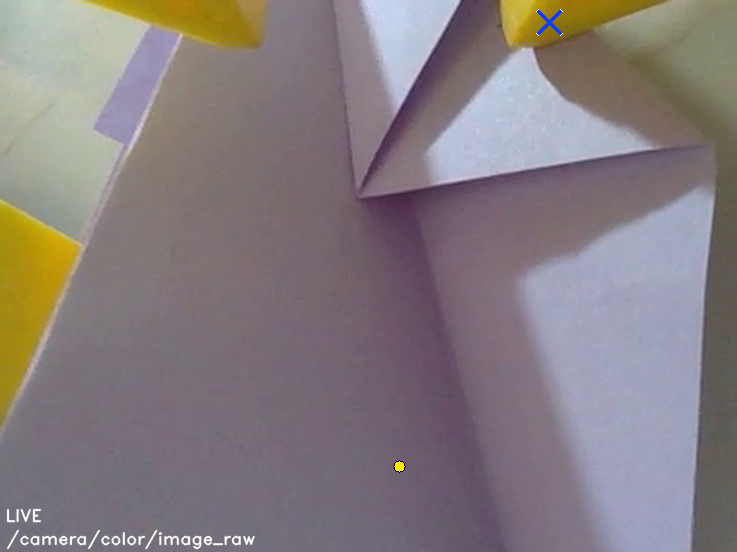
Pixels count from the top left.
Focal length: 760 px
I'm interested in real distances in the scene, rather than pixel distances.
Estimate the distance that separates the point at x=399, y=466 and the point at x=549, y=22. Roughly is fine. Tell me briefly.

Best guess: 0.06 m.

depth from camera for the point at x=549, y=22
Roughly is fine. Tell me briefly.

Looks like 0.08 m.

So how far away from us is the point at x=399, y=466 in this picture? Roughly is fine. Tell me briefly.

About 0.10 m.

